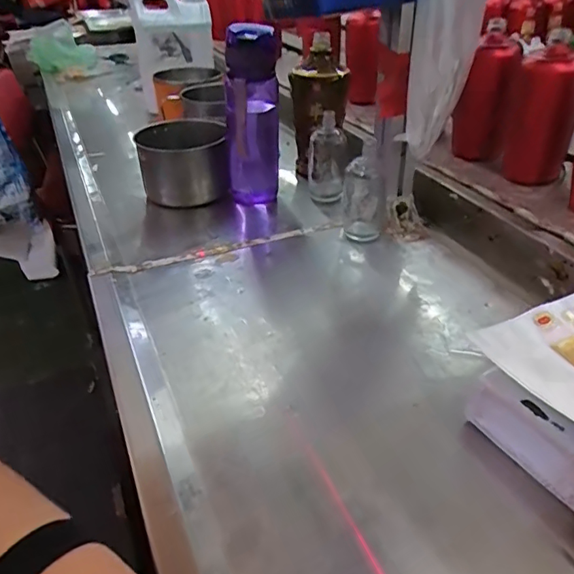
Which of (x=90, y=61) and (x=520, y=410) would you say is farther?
(x=90, y=61)

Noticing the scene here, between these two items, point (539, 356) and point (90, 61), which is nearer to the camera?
point (539, 356)

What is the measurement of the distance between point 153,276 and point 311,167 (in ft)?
1.00

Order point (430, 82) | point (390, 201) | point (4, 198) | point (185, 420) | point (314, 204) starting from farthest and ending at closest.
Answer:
point (4, 198)
point (314, 204)
point (390, 201)
point (430, 82)
point (185, 420)

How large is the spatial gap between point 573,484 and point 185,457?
0.883ft

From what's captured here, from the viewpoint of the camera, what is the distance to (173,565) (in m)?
0.32

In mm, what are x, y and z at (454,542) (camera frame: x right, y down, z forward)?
(106, 162, 325)

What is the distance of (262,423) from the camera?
0.41 m

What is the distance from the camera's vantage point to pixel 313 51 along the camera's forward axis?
0.70 metres

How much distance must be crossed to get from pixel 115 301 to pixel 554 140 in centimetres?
59.2

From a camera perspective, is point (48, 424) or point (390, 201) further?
point (48, 424)

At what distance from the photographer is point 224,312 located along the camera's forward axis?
52.3 cm

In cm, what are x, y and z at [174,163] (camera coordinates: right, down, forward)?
(-14.7, -16.2, 67.3)

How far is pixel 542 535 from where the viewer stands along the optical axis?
33.2 cm

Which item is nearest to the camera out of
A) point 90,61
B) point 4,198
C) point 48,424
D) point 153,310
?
point 153,310

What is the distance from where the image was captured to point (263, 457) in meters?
0.38

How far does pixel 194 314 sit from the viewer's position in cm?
52.7

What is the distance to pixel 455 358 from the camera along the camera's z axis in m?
0.48

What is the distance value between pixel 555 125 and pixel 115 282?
587 mm

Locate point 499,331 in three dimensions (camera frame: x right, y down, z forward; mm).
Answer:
(165, 35, 398)

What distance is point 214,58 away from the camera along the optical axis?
102.2cm

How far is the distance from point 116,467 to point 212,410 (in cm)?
46.4

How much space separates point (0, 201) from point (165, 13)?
1.699ft
